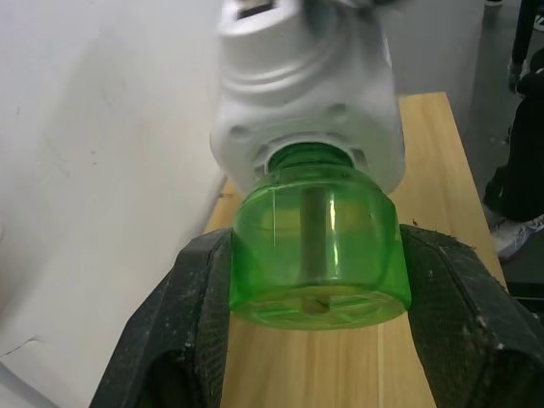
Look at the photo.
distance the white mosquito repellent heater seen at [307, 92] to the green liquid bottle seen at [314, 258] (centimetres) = 3.8
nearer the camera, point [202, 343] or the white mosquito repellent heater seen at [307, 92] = point [202, 343]
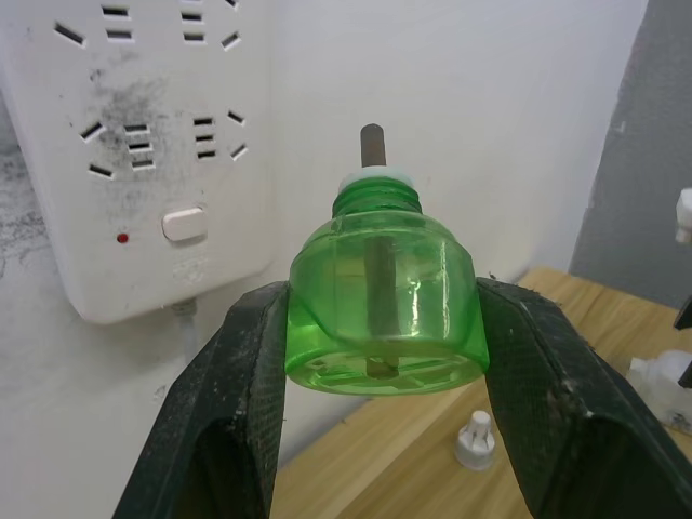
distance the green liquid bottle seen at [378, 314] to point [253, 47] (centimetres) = 13.9
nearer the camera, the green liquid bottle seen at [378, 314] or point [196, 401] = point [196, 401]
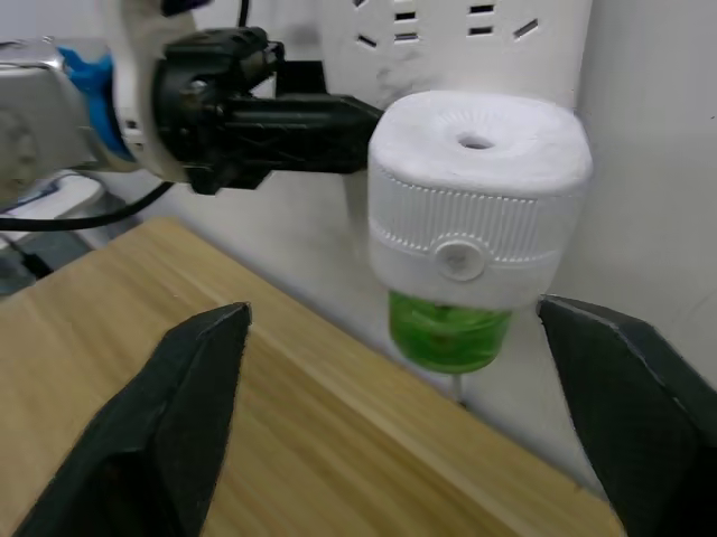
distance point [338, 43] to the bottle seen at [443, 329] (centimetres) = 10.4
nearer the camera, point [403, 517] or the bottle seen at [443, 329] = bottle seen at [443, 329]
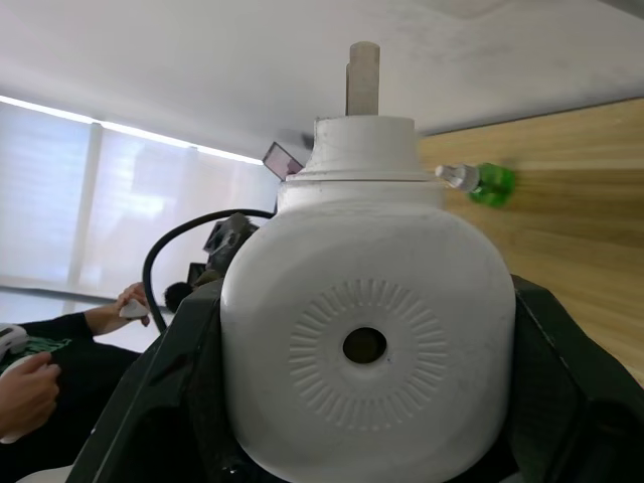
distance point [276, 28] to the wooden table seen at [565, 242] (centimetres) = 33.8
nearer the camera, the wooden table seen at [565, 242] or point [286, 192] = point [286, 192]
